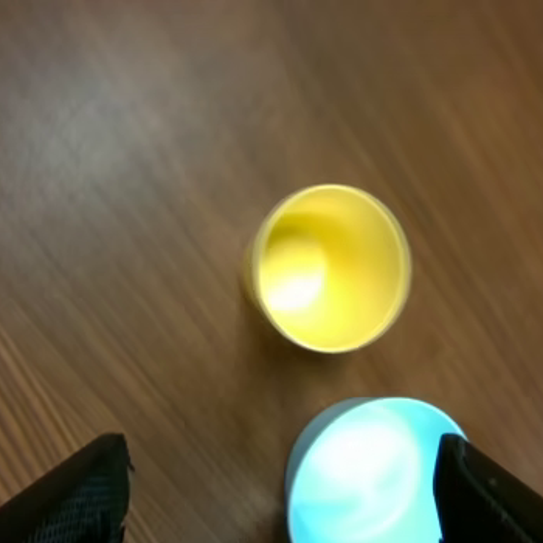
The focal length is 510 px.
the light blue bowl seen at [362, 464] distance from fingertips:
26 centimeters
